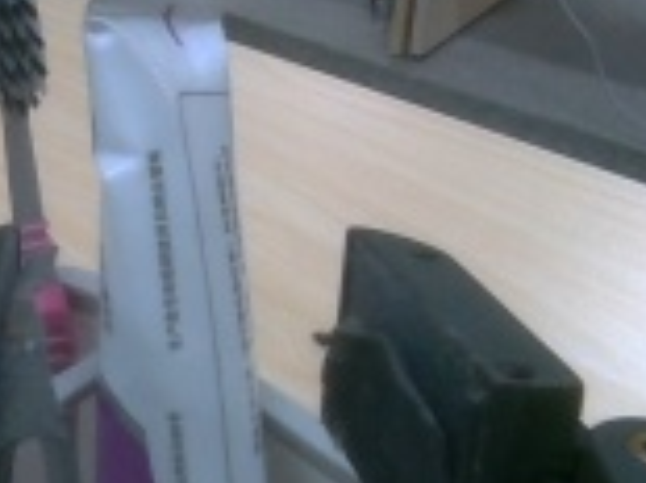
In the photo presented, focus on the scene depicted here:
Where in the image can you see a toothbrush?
[22,156]

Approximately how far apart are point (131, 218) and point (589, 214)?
30.3cm

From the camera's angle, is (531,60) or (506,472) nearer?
(506,472)

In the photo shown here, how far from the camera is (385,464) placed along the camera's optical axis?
0.091 m

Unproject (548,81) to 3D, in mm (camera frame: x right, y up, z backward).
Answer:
(400, 297, -1822)

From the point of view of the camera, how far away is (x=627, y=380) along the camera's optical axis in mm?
338

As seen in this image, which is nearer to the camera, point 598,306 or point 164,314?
point 164,314

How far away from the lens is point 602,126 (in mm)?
1699

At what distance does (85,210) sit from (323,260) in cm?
10.7

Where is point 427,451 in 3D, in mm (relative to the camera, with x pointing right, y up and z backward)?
(8, -18, -83)

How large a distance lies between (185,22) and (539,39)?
189.0cm

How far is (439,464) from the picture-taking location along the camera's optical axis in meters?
0.080

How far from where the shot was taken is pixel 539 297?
0.366m

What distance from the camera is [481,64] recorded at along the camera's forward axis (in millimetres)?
1863

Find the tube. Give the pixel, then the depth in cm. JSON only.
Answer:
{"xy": [177, 364], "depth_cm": 14.5}

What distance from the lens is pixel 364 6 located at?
2.088 meters

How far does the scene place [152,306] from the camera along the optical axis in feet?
0.470

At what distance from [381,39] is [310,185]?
1605 millimetres

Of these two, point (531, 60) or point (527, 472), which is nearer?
point (527, 472)
